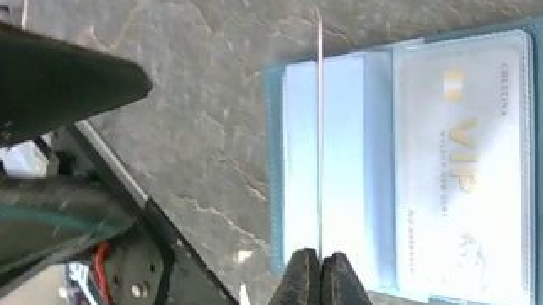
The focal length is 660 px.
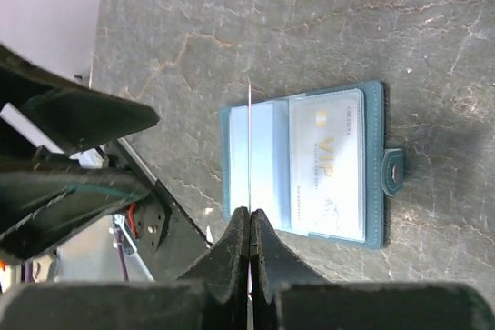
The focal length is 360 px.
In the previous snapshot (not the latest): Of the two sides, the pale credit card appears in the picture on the right.
